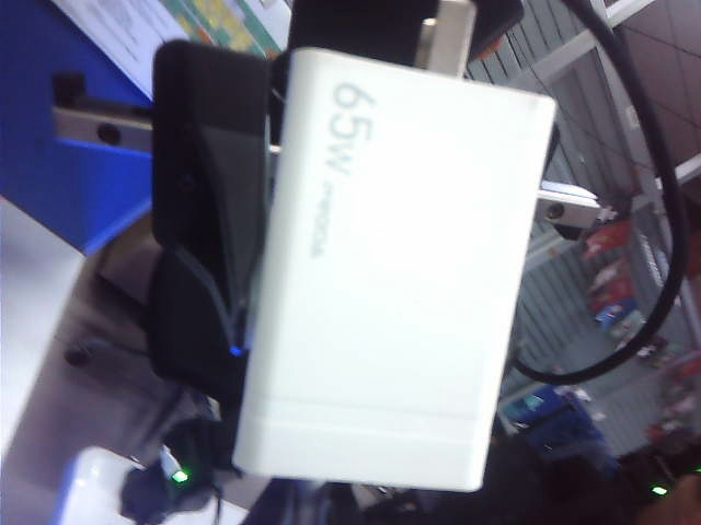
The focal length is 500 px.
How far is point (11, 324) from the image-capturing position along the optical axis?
0.55 metres

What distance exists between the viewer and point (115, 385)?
145.3 centimetres

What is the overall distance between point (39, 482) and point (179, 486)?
2.555 feet

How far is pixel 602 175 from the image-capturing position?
198.6 cm

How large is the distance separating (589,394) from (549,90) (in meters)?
1.63

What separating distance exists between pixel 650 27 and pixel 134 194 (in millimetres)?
2598

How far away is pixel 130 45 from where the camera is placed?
54.7 centimetres

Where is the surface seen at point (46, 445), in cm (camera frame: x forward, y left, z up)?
(117.7, 74.0, -43.1)

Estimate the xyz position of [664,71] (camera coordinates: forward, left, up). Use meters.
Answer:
(2.518, -1.537, 0.972)

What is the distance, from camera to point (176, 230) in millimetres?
135

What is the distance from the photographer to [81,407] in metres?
1.31

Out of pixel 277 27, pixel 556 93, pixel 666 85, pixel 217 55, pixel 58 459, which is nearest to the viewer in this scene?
pixel 217 55

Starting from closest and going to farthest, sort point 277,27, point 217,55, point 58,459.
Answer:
point 217,55, point 277,27, point 58,459

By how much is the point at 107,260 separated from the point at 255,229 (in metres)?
1.68

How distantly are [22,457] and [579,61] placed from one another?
6.592ft

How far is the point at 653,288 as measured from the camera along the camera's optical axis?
7.626 ft

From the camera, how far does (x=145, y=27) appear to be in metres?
0.55

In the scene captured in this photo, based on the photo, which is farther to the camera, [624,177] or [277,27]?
[624,177]

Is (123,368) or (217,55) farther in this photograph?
(123,368)

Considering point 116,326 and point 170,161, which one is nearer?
point 170,161

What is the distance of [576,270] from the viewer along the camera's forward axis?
2.21 metres

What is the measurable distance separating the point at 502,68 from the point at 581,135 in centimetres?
42.9

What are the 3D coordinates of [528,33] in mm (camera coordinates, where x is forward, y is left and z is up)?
(1671, -563, 771)
